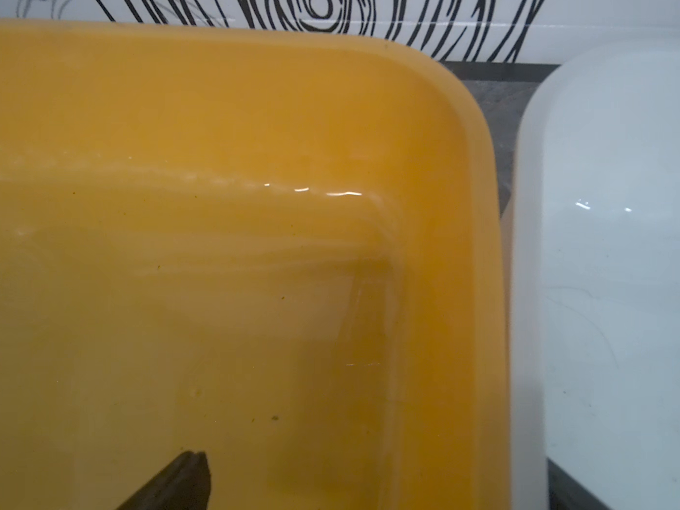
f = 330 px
Which direction and how far sideways to align the fingertips with the glossy yellow plastic tray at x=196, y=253 in millimetres? Number only. Count right as positive. -84
Tell me the up/down offset of the glossy yellow plastic tray relative to the end effector's line of sight in the wrist image. Answer in millimetres. Number only. Positive means down. -22
Along the approach axis only, how far from the fingertips to the glossy yellow plastic tray in millimetres? Number only. 96
